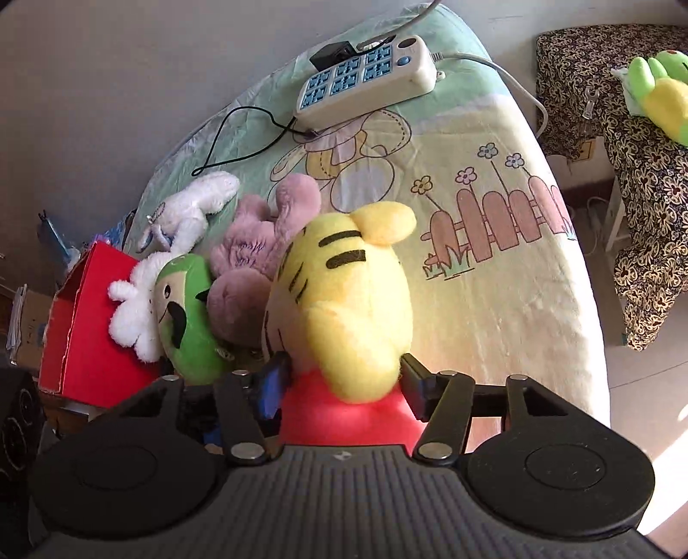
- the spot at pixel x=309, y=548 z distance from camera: 3.4 cm
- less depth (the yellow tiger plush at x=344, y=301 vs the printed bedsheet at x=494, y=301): The yellow tiger plush
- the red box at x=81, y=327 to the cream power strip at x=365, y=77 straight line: 41.8 cm
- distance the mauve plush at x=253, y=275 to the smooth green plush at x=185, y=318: 6.8 cm
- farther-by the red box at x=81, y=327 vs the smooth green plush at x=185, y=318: 3.5 cm
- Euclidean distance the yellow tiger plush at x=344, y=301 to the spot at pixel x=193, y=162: 59.2 cm
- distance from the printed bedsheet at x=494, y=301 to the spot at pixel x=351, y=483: 16.4 cm
